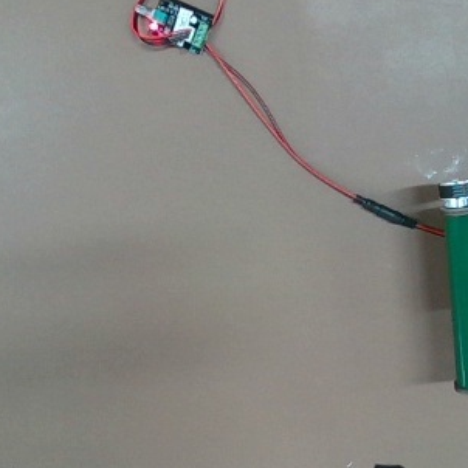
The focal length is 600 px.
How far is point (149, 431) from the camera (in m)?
0.608
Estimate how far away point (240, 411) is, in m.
0.596
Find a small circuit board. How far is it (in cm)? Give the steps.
Position in the image: (175, 16)
Endpoints: (151, 12), (206, 35)
Size in the image = √((206 − 151)² + (35 − 12)²) = 60 px
Actual size ≈ 5.2 cm
Depth = focal length × actual size / size in the image = 600 × 5.2 / 60 = 52.0 cm
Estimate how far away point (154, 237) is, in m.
0.566
